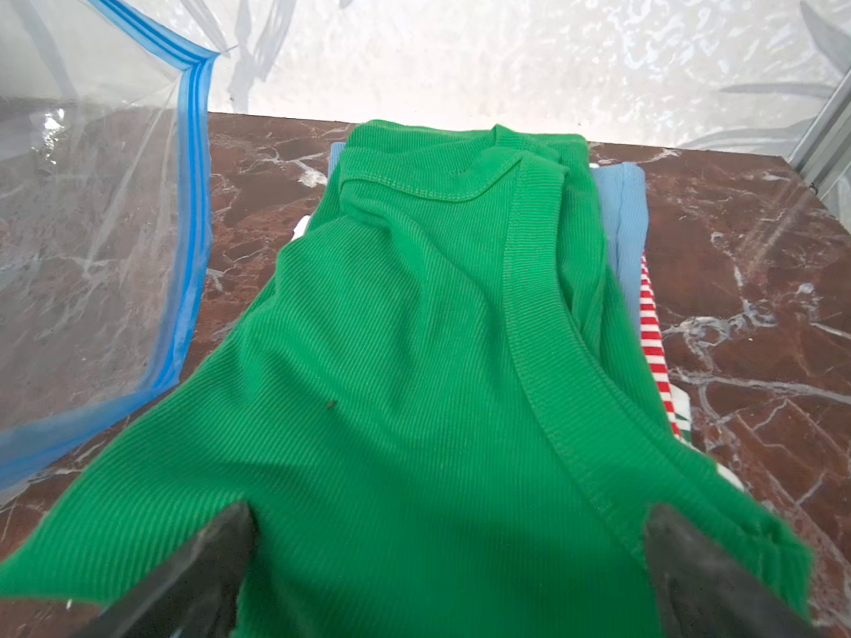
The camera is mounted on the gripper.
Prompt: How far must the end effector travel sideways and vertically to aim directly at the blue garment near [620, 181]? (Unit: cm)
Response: 11.1 to the right and 3.7 up

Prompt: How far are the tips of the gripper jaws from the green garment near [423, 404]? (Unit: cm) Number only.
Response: 4.9

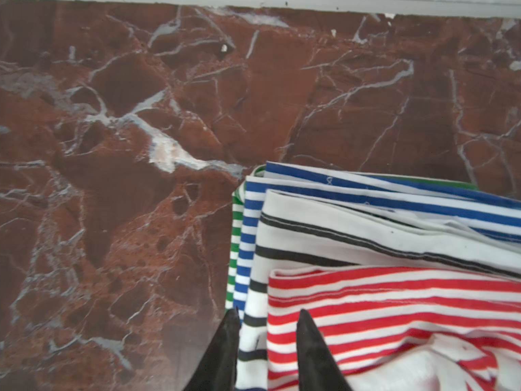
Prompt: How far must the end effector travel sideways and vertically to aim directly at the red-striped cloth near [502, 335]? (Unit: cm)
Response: 12.3 to the right and 3.0 down

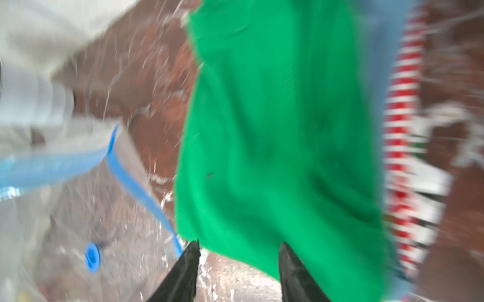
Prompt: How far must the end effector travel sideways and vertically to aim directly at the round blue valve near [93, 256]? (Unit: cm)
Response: 30.5 to the left and 25.8 down

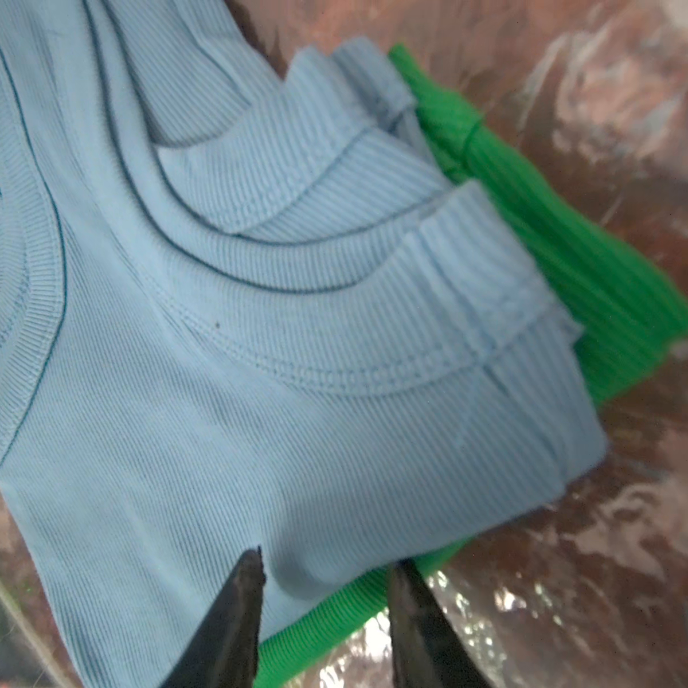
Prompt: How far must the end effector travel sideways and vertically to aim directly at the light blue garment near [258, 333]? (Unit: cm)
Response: 1.5 to the left and 5.0 up

